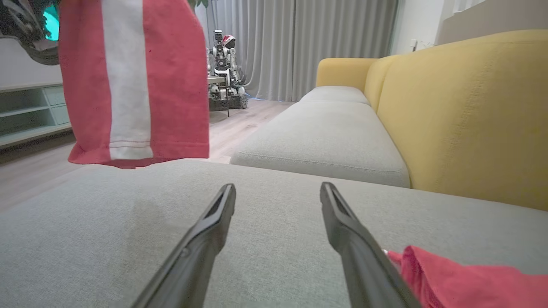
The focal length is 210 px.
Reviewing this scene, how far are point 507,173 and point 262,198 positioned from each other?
1.595ft

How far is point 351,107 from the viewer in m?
1.195

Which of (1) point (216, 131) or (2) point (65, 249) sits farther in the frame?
(1) point (216, 131)

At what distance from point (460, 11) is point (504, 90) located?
122.8 centimetres

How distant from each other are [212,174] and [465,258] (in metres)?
0.411

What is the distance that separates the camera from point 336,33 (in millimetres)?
2989

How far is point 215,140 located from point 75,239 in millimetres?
1534

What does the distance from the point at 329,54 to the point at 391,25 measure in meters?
0.841

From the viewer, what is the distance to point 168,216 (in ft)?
1.026

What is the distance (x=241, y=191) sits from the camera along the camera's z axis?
37.0cm

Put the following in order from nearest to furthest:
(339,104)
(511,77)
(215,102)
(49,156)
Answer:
(511,77) < (339,104) < (49,156) < (215,102)

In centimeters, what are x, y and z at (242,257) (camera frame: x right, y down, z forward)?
(-3.6, 11.8, 24.4)

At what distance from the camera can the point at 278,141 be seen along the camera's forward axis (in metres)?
0.682

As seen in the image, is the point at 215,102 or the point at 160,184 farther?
the point at 215,102

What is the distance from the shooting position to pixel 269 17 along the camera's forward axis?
317.9cm

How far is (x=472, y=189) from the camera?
0.443 metres

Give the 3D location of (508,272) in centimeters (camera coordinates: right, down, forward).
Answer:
(20.1, 10.1, 17.1)

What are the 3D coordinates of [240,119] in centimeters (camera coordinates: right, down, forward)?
(-37.4, -39.9, 241.8)

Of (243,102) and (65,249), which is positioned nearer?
(65,249)

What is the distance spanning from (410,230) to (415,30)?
2.140m

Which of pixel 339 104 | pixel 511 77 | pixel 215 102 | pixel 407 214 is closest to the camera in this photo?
pixel 407 214

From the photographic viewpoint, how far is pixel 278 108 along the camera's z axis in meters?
2.948

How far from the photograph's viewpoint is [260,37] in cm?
334.0
